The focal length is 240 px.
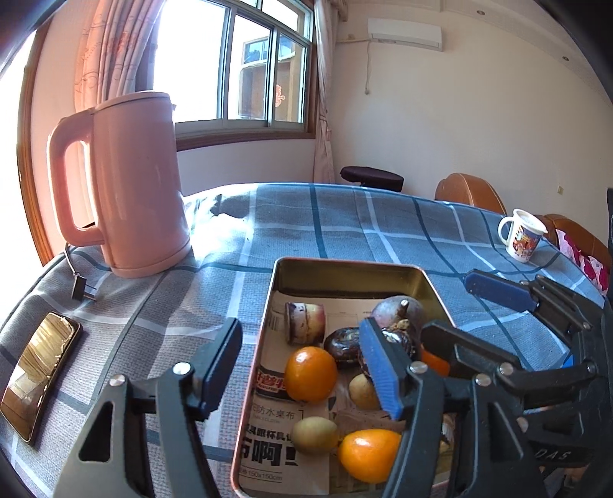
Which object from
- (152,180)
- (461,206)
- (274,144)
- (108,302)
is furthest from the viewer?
(274,144)

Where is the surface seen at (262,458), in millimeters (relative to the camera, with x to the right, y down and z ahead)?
(-22, 116, 102)

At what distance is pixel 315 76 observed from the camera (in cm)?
178.1

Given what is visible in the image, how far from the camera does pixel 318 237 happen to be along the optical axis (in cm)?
35.6

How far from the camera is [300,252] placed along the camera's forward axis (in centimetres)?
32.7

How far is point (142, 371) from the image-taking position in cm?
14.4

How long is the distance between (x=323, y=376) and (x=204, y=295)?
0.157 metres

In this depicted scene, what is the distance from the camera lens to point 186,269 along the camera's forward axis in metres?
0.272

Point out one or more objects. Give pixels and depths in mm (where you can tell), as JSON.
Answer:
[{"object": "mug", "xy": [521, 238]}, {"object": "pink kettle", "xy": [134, 184], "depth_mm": 214}, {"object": "metal tray", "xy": [268, 333]}, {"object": "phone", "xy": [38, 372]}, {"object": "blue checked tablecloth", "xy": [345, 226], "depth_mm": 372}]

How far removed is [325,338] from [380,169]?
239.6cm

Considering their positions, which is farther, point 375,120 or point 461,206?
point 375,120

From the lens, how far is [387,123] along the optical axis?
79.87 inches

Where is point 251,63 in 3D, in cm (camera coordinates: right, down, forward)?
(-34.7, -142.8, 120.8)

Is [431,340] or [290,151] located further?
[290,151]

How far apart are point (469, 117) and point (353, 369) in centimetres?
266.7

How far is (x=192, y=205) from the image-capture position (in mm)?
384

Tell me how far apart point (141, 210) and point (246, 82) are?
62.81 inches

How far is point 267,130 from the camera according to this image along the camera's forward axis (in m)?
1.565
